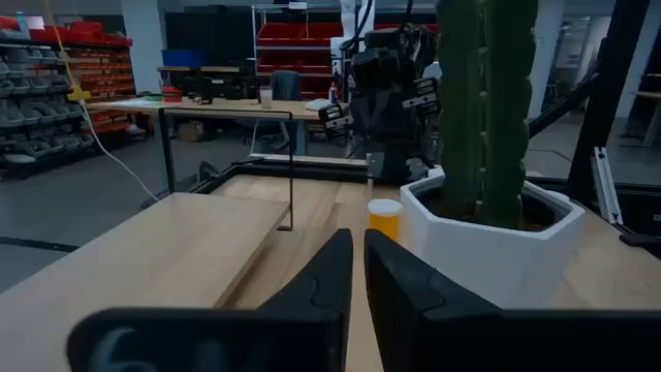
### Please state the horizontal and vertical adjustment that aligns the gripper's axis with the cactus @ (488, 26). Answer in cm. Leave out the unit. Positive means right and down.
(9.4, -8.2)

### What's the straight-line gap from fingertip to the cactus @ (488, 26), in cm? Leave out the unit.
19.6

